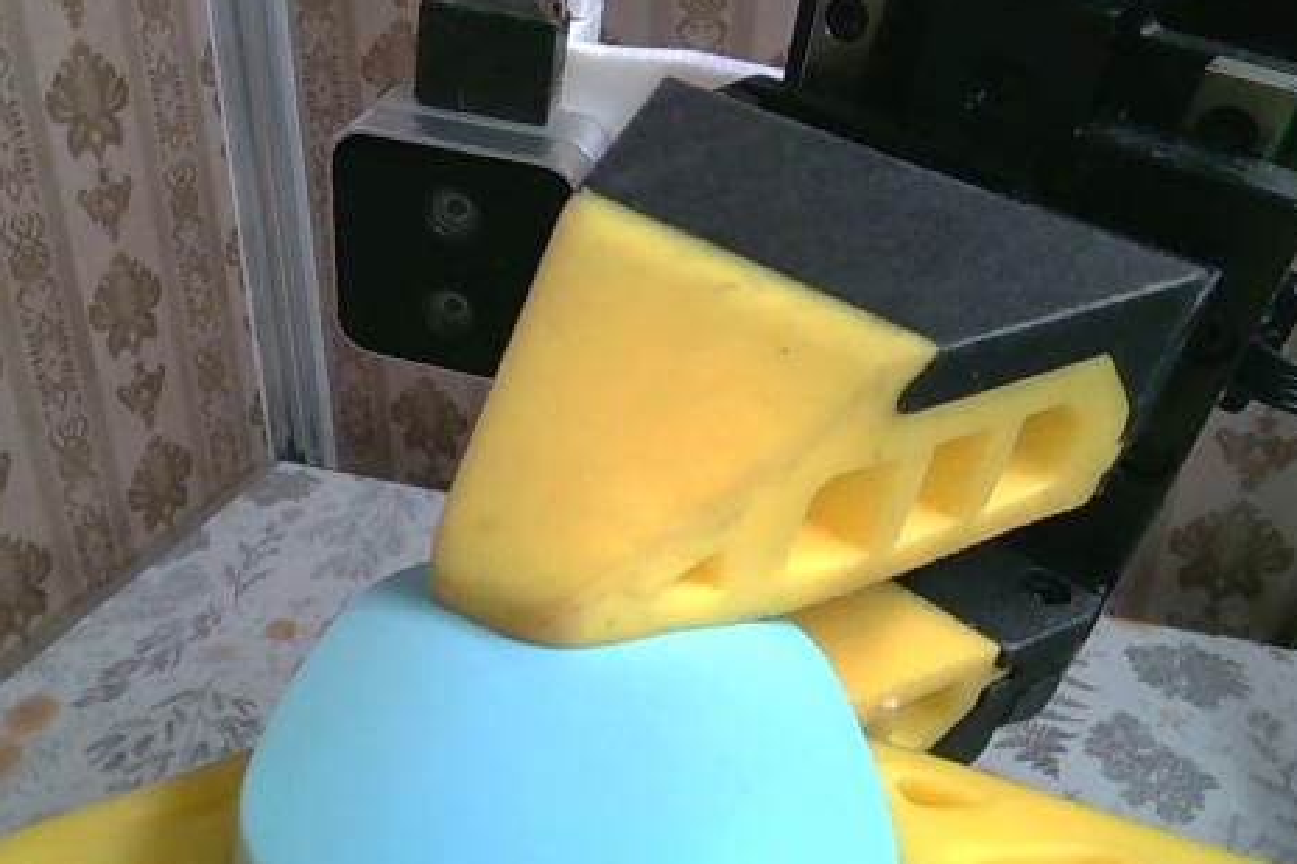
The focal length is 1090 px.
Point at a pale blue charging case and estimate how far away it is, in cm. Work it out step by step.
Position in the image: (518, 854)
Edges: (238, 815), (887, 815)
Apparent span = 887 - 238 = 649 px
Actual span: about 3.8 cm
Distance from the camera = focal length * actual span / apparent span = 1090 * 3.8 / 649 = 6.4 cm
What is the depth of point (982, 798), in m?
0.076
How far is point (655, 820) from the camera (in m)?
0.061
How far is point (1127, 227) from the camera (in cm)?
11.4
